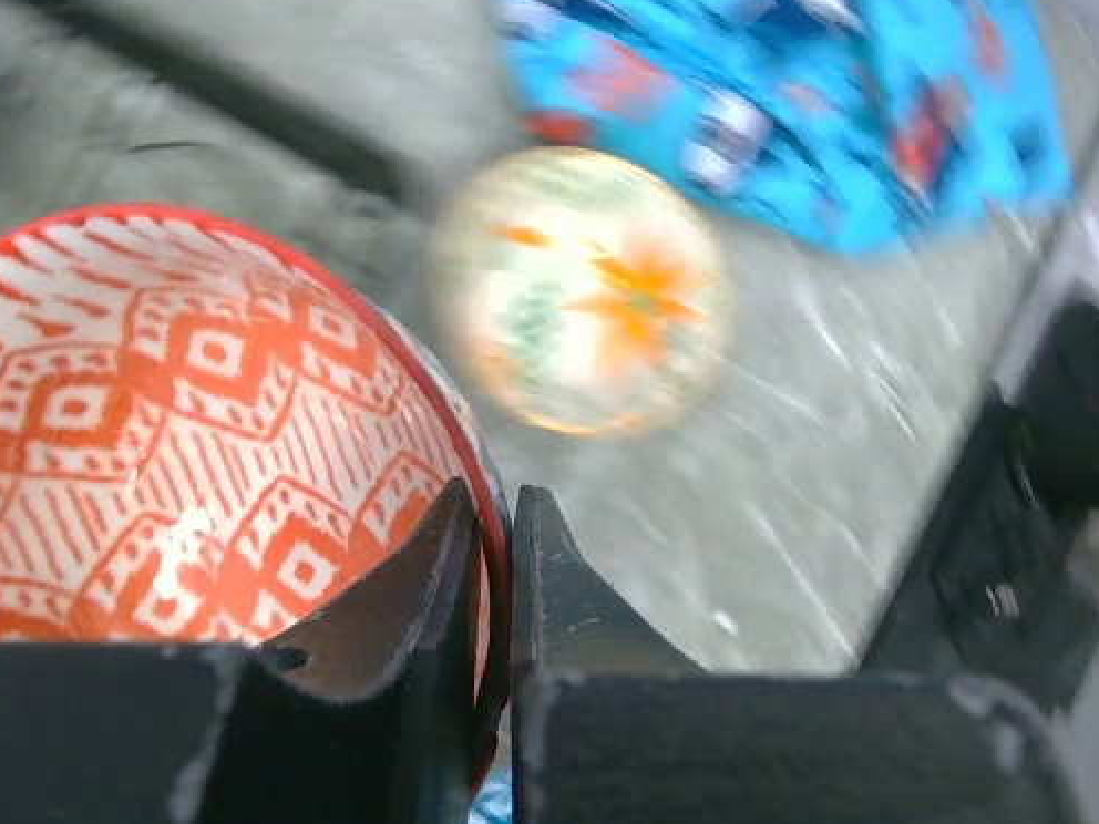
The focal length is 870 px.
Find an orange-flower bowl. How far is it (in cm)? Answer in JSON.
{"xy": [583, 300], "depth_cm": 41.2}
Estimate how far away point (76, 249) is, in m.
0.14
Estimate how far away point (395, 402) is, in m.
0.15
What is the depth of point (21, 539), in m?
0.17
